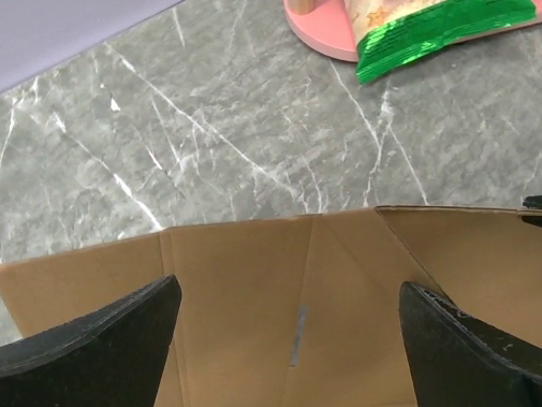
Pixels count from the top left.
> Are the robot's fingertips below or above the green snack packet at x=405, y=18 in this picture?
below
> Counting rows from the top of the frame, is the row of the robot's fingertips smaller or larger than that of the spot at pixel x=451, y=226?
larger
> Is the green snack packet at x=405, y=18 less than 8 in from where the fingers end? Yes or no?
no
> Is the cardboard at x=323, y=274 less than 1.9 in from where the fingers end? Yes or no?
no
